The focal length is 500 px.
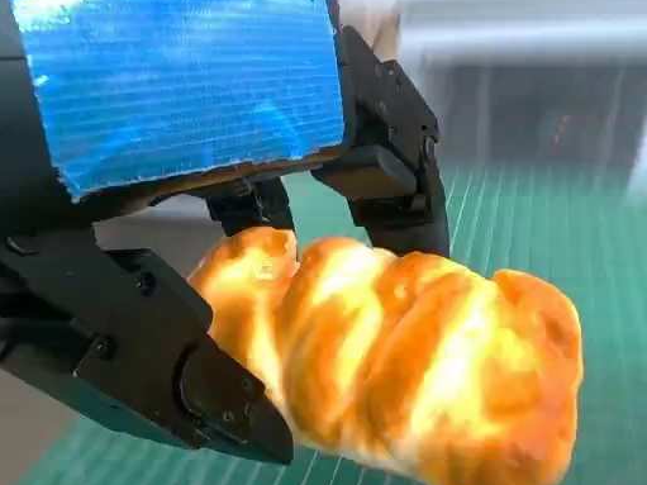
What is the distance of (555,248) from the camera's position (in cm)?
27.6

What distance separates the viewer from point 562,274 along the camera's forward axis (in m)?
0.258

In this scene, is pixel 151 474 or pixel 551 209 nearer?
pixel 151 474

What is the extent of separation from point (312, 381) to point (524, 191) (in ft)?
0.876

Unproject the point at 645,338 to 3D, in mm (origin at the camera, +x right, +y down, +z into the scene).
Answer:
(144, 43, 215)

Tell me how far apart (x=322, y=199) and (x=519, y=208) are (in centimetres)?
13.3

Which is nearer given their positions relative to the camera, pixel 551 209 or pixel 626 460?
pixel 626 460

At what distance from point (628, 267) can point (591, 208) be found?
0.204 ft

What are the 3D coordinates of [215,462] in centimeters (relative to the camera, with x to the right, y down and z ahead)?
(-4.1, 8.5, 19.2)

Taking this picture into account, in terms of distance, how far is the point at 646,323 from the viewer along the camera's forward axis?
0.223 m

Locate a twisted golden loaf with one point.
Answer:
(414, 359)

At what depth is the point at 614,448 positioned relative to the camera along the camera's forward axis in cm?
17.6

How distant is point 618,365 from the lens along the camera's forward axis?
20.6cm

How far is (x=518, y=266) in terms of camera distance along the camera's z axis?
26.8 centimetres

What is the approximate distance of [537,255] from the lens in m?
0.274

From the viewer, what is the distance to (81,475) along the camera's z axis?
19.5cm

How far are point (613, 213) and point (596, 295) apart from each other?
0.085m
